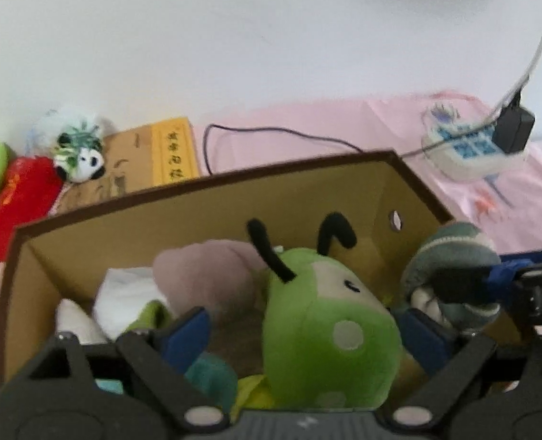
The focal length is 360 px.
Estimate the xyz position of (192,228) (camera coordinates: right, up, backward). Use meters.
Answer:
(-0.064, -0.006, -0.281)

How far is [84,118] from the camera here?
410 millimetres

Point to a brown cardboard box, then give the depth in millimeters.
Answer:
[203,191], 262 millimeters

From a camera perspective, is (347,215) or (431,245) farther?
(347,215)

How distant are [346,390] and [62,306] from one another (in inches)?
9.10

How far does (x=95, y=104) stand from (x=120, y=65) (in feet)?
0.222

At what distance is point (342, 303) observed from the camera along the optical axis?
0.542 feet

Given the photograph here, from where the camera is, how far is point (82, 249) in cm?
25.6

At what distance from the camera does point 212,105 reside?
0.508m

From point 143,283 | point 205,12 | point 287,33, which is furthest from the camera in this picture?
point 287,33

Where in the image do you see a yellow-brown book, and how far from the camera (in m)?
(146, 162), 0.434 m

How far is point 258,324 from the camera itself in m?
0.216

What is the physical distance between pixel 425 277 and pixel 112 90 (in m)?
0.456

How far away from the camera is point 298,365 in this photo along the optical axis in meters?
0.151

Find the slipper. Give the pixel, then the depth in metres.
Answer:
(452, 248), 0.168 metres

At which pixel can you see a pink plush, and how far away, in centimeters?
(208, 272), 21.2 centimeters

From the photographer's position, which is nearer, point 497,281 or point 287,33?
point 497,281

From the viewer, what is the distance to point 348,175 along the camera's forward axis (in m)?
0.293

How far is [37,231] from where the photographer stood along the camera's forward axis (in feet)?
0.758

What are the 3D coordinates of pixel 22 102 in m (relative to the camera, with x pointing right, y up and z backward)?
(-0.359, 0.165, -0.392)

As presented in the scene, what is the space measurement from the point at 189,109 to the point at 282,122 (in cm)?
14.1

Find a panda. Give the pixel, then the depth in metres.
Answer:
[82, 152], 0.398 metres
